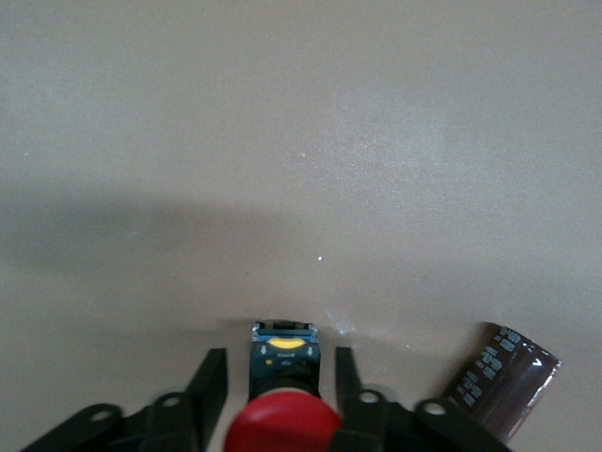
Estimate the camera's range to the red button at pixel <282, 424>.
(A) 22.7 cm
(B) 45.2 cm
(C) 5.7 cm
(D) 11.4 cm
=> D
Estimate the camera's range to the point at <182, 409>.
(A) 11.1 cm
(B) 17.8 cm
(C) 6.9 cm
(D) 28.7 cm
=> A
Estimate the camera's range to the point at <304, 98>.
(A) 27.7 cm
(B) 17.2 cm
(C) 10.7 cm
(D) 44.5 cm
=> B
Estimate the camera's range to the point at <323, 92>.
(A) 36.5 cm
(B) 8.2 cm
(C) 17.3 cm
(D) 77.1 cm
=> C
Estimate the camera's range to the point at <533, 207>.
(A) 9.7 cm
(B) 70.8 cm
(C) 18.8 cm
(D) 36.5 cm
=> C
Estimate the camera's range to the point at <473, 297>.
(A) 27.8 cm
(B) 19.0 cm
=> B
